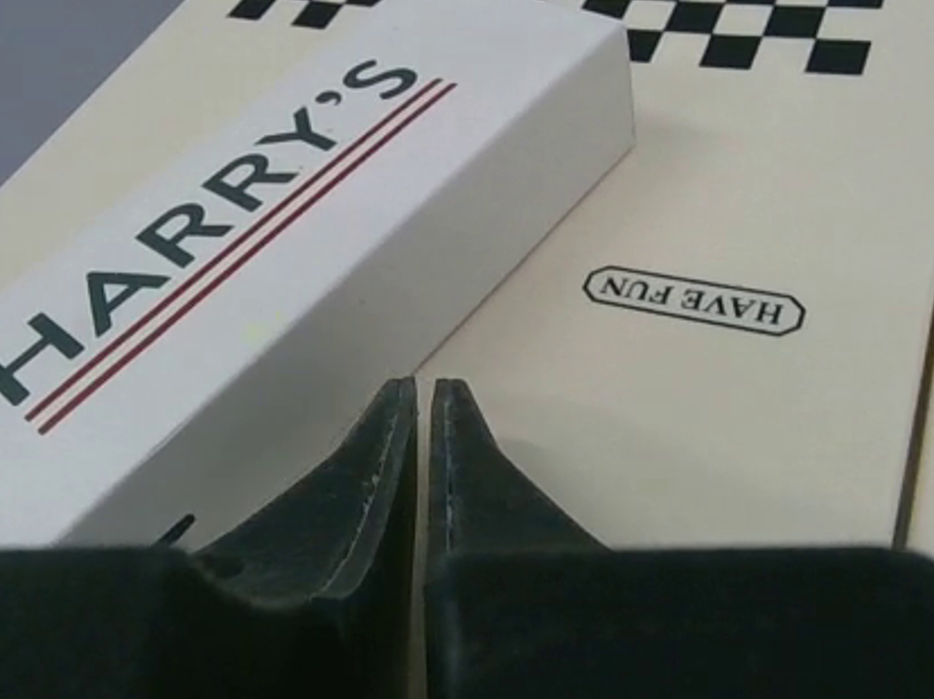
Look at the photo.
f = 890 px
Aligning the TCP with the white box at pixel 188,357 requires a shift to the left.
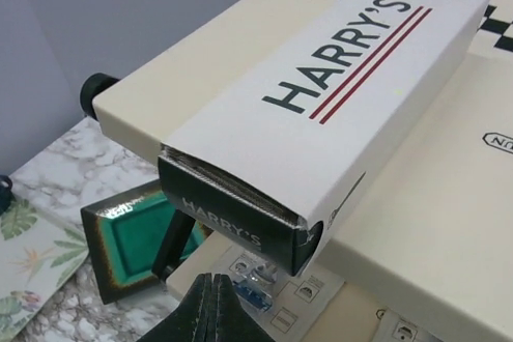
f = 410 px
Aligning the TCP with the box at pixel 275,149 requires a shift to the right.
